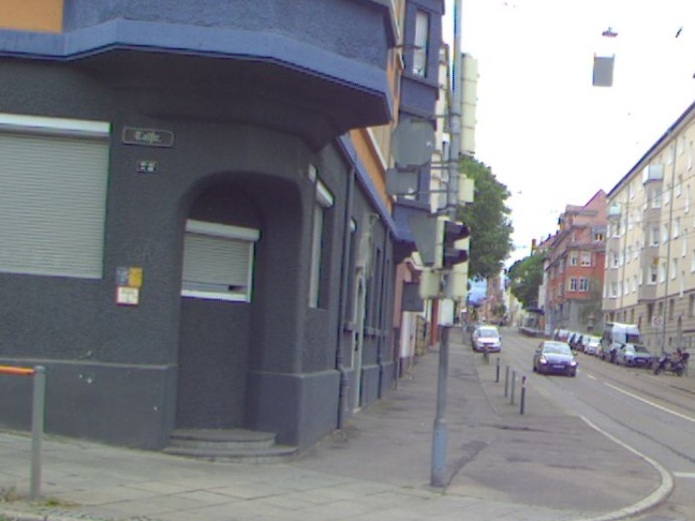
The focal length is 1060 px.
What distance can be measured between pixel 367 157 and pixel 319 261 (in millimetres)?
4890

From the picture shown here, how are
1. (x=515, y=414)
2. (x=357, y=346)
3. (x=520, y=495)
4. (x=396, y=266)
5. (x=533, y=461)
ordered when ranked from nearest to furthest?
(x=520, y=495)
(x=533, y=461)
(x=357, y=346)
(x=515, y=414)
(x=396, y=266)

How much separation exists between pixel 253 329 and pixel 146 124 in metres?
2.73

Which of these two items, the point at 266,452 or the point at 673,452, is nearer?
the point at 266,452

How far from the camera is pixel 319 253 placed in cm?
1628

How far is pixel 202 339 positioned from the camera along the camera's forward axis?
13.4 m

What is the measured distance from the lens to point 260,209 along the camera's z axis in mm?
13723

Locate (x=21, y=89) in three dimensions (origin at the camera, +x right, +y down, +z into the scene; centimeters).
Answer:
(-351, -178, 1291)

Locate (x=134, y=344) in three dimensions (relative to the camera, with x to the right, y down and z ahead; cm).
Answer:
(-234, 94, 1255)

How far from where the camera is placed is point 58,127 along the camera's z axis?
12.8 m

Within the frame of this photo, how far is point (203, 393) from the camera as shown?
13.5 m

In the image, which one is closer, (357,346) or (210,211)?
(210,211)

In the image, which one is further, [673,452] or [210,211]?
[673,452]

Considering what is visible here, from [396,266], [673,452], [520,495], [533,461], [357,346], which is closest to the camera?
[520,495]

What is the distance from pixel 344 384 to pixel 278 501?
24.3ft

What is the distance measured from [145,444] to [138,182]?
9.26 feet

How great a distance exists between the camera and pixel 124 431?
40.8 ft

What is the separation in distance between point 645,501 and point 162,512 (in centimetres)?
598

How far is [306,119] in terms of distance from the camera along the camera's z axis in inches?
504

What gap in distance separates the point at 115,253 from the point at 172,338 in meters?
1.10

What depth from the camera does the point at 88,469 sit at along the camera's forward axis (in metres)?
10.8

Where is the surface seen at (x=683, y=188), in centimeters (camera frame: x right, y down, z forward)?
(2251, -481, 6940)

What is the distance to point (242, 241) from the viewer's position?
13.8 meters
